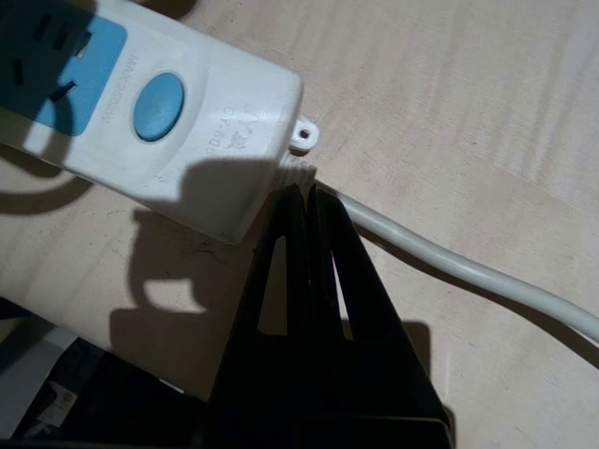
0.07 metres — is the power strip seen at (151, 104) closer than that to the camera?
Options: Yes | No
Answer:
No
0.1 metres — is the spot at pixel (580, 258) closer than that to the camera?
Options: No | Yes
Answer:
No
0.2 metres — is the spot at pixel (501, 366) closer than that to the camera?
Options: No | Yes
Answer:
Yes
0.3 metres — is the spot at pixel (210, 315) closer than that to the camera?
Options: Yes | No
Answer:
Yes
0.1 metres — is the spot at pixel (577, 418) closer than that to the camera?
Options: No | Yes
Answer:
No
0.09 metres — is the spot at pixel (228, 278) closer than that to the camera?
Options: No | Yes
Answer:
No
